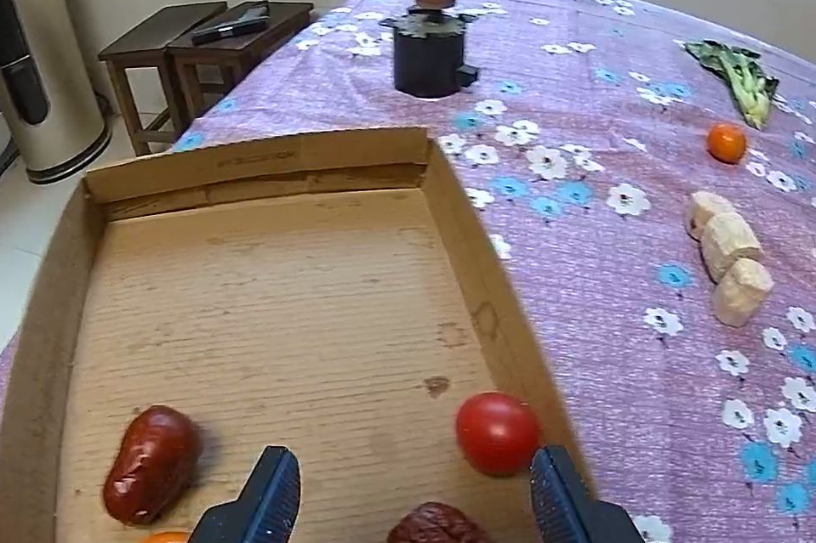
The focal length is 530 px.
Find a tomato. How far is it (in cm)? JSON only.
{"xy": [493, 426], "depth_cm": 18.3}
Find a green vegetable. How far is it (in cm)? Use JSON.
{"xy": [735, 65], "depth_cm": 43.8}
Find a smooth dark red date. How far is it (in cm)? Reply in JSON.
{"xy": [158, 453], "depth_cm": 16.2}
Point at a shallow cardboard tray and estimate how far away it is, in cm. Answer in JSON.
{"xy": [314, 296], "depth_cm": 24.5}
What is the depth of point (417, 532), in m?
0.158
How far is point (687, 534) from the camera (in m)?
0.182
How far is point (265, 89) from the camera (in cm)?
37.0
